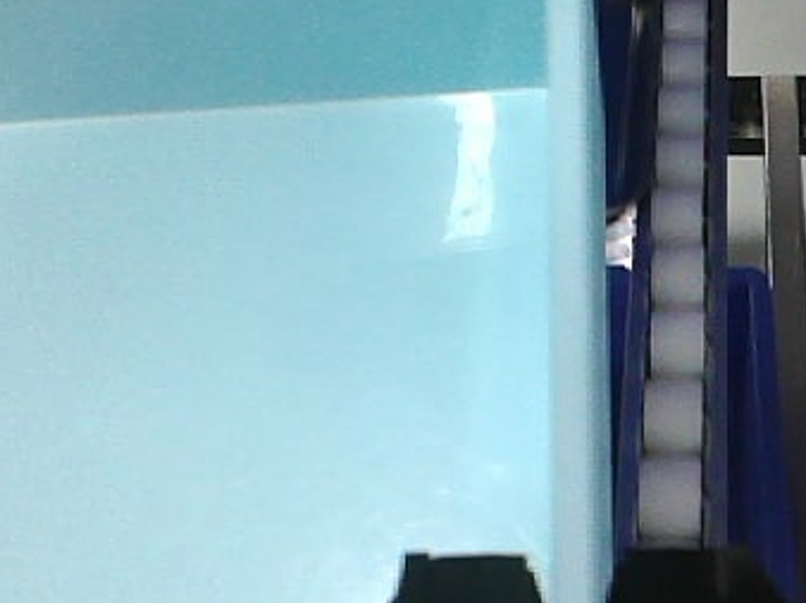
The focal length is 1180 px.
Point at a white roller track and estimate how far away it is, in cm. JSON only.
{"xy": [671, 487], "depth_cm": 42.9}
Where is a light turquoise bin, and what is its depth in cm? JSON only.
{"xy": [203, 201], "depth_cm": 22.4}
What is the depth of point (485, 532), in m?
0.21
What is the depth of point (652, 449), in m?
0.44
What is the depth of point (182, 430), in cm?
21.3
